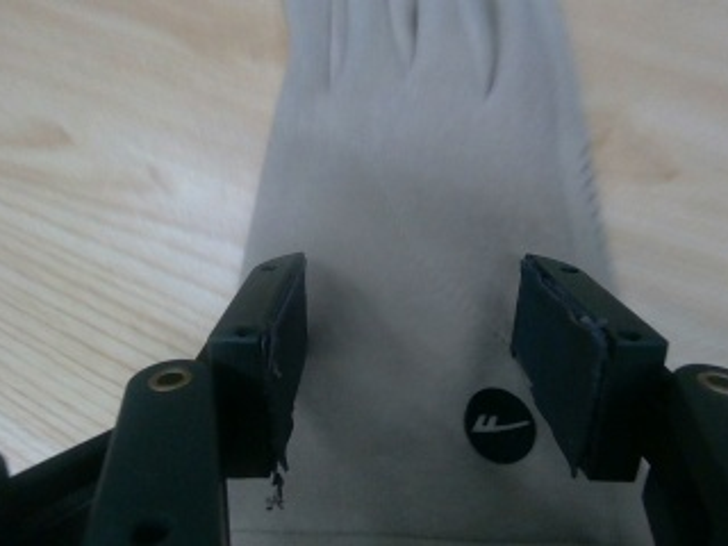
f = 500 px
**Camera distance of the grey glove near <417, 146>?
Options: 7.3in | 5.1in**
5.1in

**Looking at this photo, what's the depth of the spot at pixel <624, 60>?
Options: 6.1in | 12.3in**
6.1in

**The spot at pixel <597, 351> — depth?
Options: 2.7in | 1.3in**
2.7in

